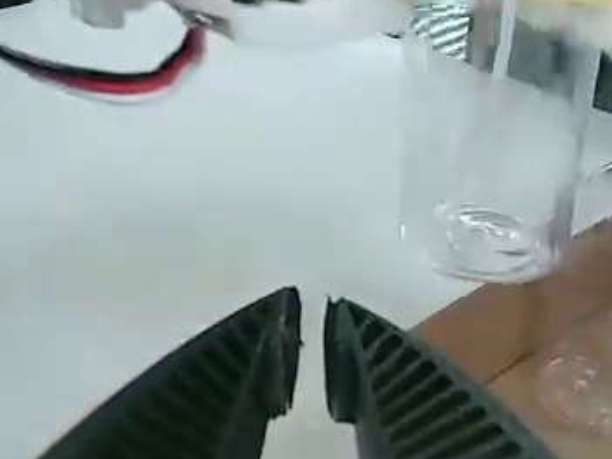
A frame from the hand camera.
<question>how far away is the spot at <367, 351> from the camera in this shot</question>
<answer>about 12.0 cm</answer>
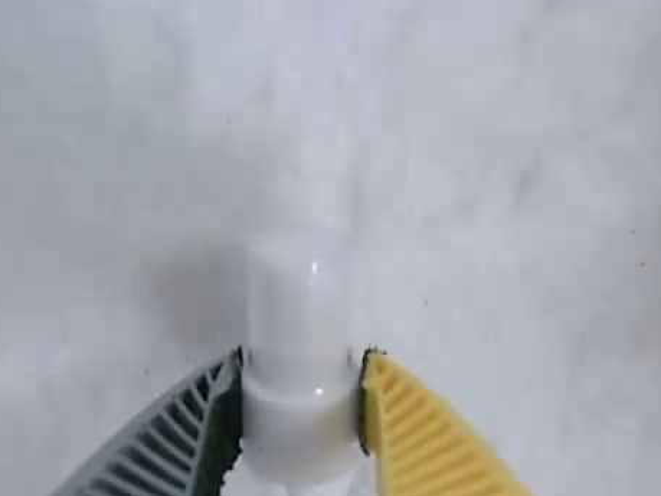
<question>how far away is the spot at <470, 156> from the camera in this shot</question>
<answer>about 14.4 cm</answer>
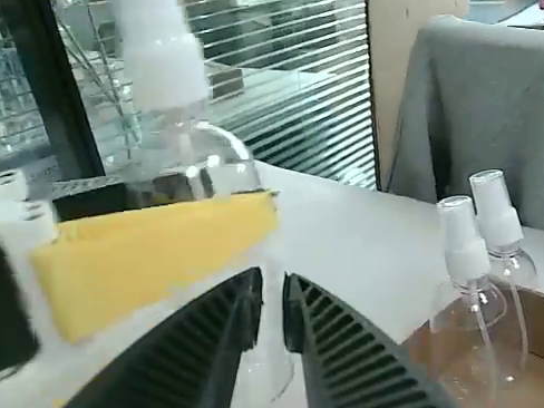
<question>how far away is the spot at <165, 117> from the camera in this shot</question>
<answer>about 14.9 cm</answer>
